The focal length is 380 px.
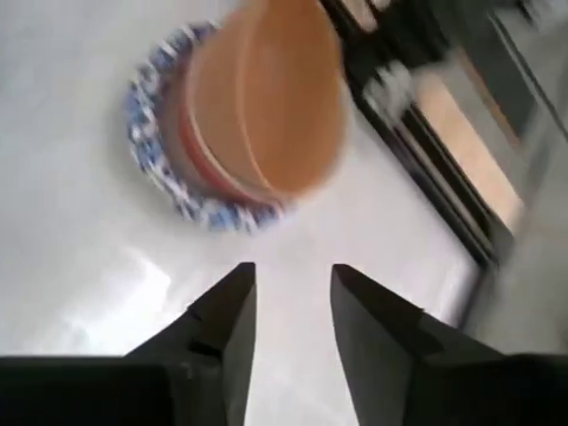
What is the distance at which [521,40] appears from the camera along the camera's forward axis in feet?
8.328

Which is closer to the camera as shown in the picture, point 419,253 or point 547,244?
point 419,253

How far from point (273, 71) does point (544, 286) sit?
8.404 ft

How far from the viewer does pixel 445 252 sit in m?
0.573

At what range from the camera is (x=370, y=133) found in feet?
1.683

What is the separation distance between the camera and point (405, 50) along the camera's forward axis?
0.426m

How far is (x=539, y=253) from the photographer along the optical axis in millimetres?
2324

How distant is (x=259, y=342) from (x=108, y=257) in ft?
0.603

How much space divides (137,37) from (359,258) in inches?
13.82

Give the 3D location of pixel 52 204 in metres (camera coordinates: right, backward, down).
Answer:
(-0.199, -0.313, -0.008)

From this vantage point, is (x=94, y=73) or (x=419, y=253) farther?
(x=419, y=253)

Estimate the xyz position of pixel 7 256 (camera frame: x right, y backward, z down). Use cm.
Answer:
(-22.6, -29.4, 3.5)

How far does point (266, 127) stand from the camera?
332 millimetres

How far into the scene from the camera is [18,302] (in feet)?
0.968

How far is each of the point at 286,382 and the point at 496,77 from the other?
243.4 centimetres

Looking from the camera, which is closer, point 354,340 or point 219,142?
point 354,340

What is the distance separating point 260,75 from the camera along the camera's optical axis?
32.0 centimetres

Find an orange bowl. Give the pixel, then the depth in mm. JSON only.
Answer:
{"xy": [269, 101], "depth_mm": 332}
